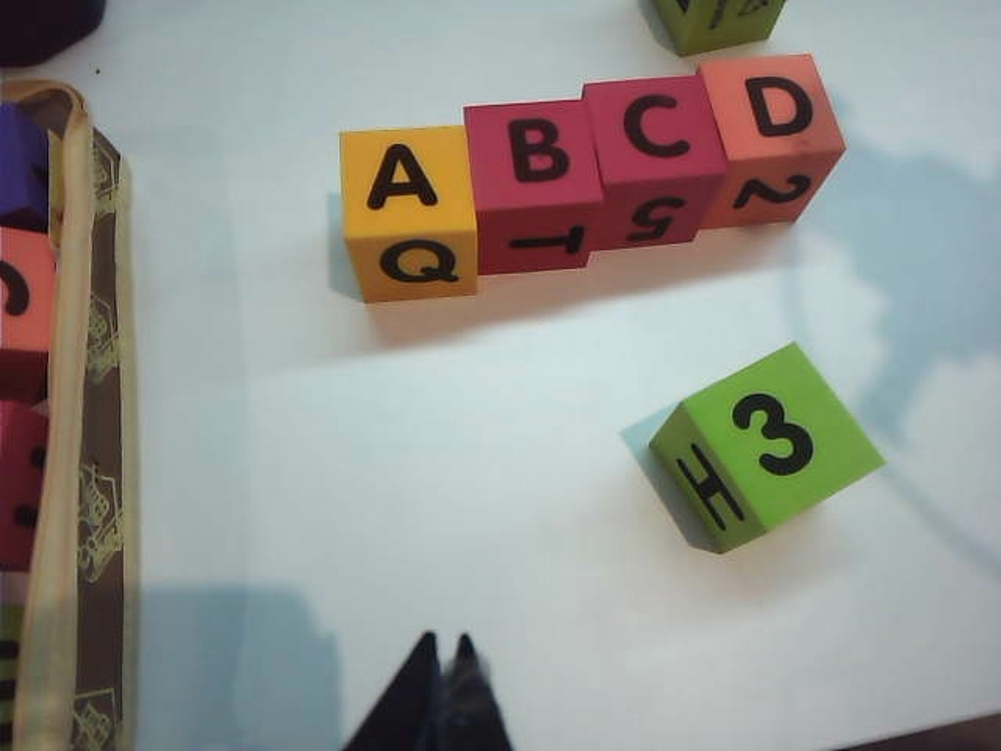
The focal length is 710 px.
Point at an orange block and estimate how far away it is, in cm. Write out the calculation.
Position in the image: (779, 133)
Edge pixels: (770, 57), (774, 221)
Size in pixels = sqrt((774 - 770)**2 + (221 - 57)**2) = 164 px
Physical size ~ 7.0 cm
Distance from the camera = focal length * physical size / size in pixels = 710 * 7.0 / 164 = 30.3 cm
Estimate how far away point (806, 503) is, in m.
0.234
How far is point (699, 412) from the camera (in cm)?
24.4
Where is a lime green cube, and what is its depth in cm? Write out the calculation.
Position in the image: (699, 24)
Edge pixels: (668, 28), (771, 28)
Size in pixels = 771 - 668 = 103 px
Physical size ~ 5.4 cm
Distance from the camera = focal length * physical size / size in pixels = 710 * 5.4 / 103 = 37.2 cm
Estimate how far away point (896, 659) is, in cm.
26.5
